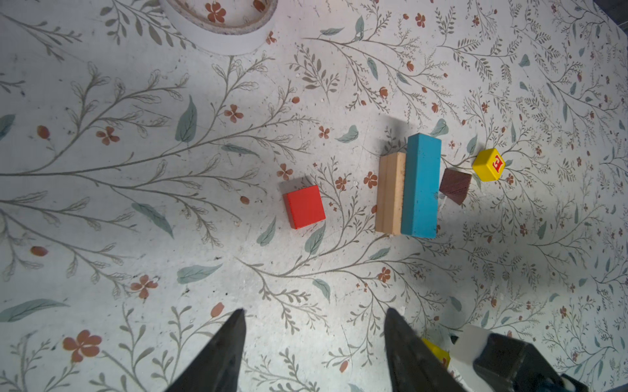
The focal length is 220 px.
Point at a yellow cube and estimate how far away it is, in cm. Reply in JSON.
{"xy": [489, 164], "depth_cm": 27.7}
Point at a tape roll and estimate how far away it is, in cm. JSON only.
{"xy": [223, 40], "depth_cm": 16.9}
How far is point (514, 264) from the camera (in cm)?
31.9
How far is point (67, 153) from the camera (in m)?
0.148
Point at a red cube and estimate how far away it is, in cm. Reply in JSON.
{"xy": [304, 202], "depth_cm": 19.1}
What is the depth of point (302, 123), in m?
0.209
